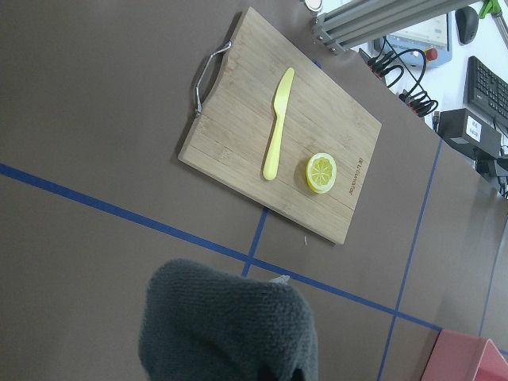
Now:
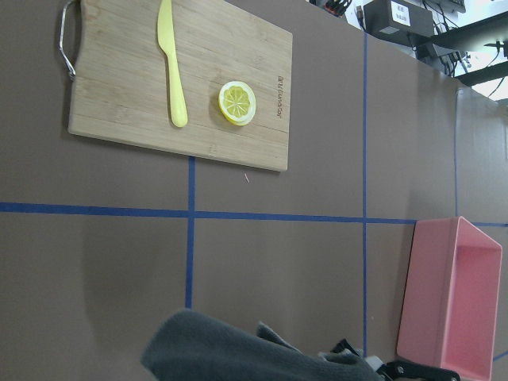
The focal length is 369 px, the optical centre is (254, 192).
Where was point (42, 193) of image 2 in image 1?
[140, 204]
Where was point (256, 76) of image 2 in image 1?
[341, 153]
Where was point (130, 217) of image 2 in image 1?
[200, 247]
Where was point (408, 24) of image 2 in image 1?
[478, 139]
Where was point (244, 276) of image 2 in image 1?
hidden
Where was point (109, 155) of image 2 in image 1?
[203, 187]
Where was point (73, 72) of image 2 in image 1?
[199, 110]
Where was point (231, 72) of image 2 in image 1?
[322, 144]
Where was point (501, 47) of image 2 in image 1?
out of view
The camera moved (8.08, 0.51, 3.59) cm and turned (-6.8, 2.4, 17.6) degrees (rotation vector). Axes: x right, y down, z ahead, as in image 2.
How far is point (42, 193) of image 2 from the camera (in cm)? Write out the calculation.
Same point in image 1: (140, 204)
Lens distortion: small
With the camera's turn undone = (140, 204) rotated by (6.8, -2.4, -17.6) degrees = (126, 197)
Parallax in x = 126 - 42 = 84 px
Pixels from centre = 126 - 254 = -128 px
Depth = (focal length * move right - pixels from centre * move ahead) / parallax = (369 * 8.08 - (-128) * 3.59) / 84 = (2981.52 - (-459.52)) / 84 = 3441.04 / 84 = 41.0 cm
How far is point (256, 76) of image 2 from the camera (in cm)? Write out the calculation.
Same point in image 1: (341, 153)
Lens distortion: small
With the camera's turn undone = (341, 153) rotated by (6.8, -2.4, -17.6) degrees = (304, 86)
Parallax in x = 304 - 256 = 48 px
Pixels from centre = 304 - 254 = 50 px
Depth = (focal length * move right - pixels from centre * move ahead) / parallax = (369 * 8.08 - 50 * 3.59) / 48 = (2981.52 - 179.5) / 48 = 2802.02 / 48 = 58.4 cm
